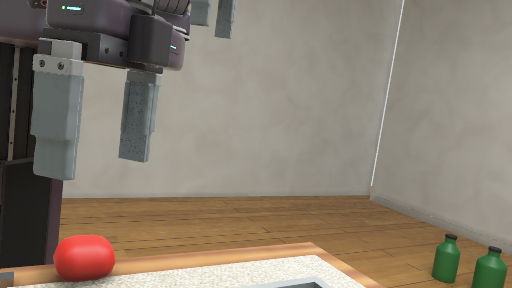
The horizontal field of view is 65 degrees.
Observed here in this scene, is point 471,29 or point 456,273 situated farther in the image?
point 471,29

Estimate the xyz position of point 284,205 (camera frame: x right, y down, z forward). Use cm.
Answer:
(30.1, 65.0, 424.0)

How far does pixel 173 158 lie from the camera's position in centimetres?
390.2

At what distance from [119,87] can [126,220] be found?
3.888 feet

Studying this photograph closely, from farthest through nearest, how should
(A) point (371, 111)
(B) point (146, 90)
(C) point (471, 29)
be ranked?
1. (A) point (371, 111)
2. (C) point (471, 29)
3. (B) point (146, 90)

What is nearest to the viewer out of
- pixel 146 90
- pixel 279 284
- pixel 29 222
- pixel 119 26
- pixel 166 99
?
pixel 279 284

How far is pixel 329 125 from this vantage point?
15.813 ft

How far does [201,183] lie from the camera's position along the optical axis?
409.8 centimetres

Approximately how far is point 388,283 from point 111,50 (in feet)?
8.927

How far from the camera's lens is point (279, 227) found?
348.1 centimetres

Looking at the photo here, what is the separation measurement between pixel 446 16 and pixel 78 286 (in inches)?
186.69

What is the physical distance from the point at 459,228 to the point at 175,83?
124.03 inches

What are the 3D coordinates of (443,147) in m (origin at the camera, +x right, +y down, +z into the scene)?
(1.992, 0.037, 4.261)

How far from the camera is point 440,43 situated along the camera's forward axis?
4364 mm

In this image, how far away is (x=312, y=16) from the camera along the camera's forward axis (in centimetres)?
443.4

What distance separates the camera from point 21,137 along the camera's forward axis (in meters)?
0.786

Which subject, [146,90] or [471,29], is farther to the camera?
[471,29]

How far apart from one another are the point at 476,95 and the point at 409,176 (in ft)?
3.737

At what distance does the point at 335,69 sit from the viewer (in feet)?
15.490

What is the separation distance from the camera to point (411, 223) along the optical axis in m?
4.222

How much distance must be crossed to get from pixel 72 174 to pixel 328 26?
180.78 inches

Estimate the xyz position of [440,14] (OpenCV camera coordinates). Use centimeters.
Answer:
(201.7, -141.6, 438.5)

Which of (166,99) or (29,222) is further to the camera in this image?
(166,99)
